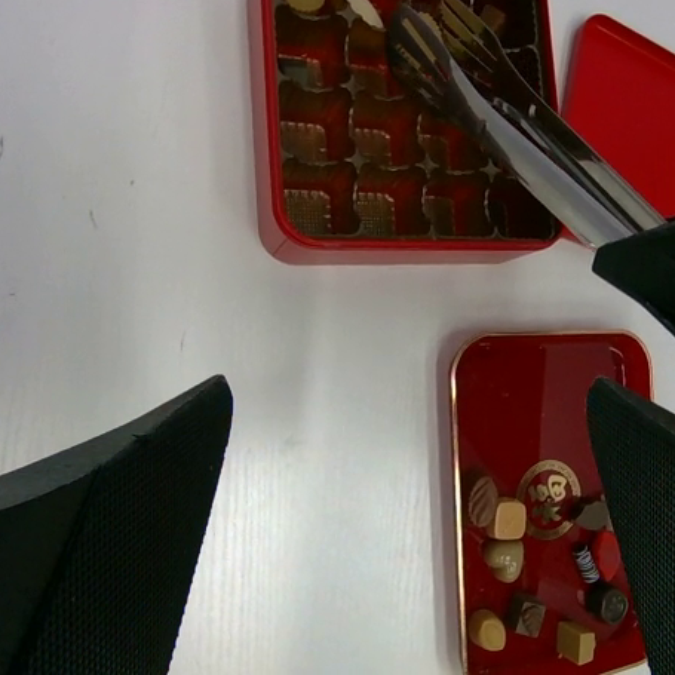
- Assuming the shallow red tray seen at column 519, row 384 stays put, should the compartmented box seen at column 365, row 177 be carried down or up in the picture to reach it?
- Down.
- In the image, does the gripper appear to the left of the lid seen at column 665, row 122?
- Yes.
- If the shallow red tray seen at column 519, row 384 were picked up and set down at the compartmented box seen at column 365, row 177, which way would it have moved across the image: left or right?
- Left.
